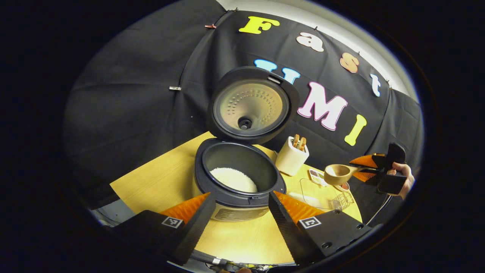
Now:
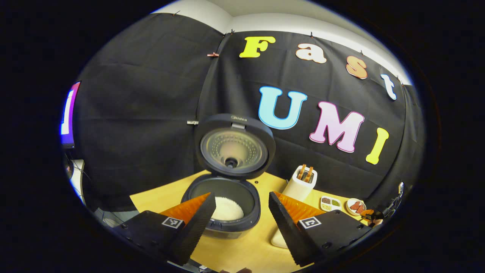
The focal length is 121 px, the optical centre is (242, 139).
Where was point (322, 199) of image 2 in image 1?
[310, 171]
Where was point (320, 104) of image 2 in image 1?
[311, 83]
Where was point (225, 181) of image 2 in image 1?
[236, 146]
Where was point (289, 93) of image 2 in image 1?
[284, 69]
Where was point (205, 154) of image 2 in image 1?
[217, 112]
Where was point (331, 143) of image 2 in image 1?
[316, 119]
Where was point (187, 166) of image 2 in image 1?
[164, 139]
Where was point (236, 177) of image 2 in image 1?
[244, 141]
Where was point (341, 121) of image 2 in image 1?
[327, 101]
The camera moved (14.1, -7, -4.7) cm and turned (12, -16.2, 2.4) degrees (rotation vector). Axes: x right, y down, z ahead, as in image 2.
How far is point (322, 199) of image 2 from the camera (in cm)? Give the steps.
Match in image 1: (310, 171)
Lens distortion: too large to triangulate
Depth ≈ 51.3 cm
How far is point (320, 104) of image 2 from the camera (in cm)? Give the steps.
Match in image 1: (311, 83)
Lens distortion: too large to triangulate
Depth ≈ 63.5 cm
